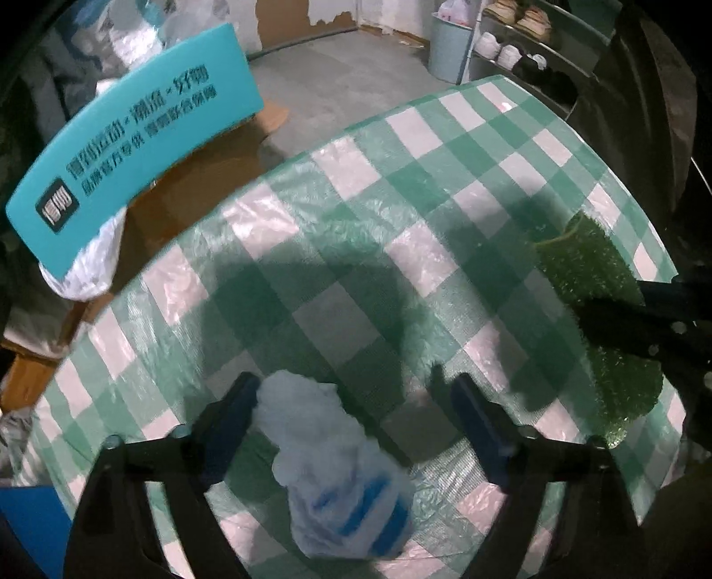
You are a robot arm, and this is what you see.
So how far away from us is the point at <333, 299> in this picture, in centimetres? Roughly 14 cm.
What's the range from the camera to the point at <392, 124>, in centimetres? That's 15 cm.
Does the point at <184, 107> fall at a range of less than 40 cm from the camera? Yes
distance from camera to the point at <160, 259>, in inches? 5 in from the camera.
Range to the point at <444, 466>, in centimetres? The camera is 12 cm from the point at <444, 466>.
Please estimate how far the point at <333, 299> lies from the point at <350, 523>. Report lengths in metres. It comes to 0.10 m.
